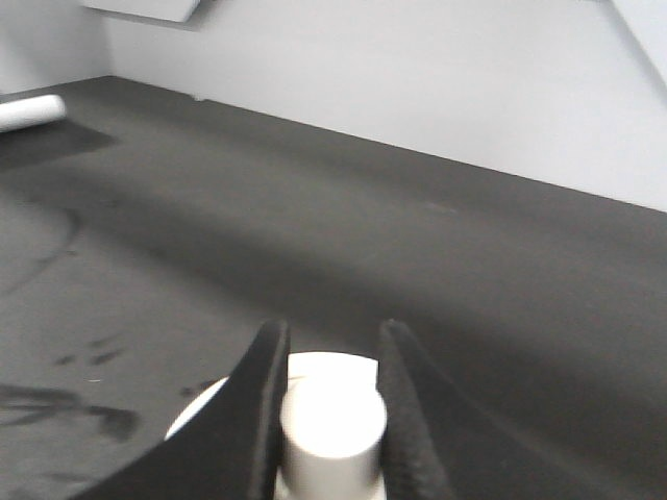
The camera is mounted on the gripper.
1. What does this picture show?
It shows a close view of a dark two-fingered gripper around a white rounded object, above a dark grey surface with a pale wall behind.
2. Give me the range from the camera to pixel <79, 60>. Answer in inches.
Approximately 40.0 inches.
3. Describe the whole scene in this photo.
A dark gripper reaches in from the bottom of the view, with a white rounded object between its two fingers and a white curved shape just behind it. Below and beyond is a dark grey surface with some darker marks on the left, and a pale wall runs along the back. A white cylindrical object lies on the dark surface near the left edge.
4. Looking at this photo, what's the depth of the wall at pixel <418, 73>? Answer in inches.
Approximately 28.4 inches.
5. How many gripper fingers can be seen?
Two gripper fingers can be seen.
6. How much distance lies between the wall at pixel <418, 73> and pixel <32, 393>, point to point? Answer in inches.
Approximately 23.5 inches.
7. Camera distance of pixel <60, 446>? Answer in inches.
Approximately 11.9 inches.
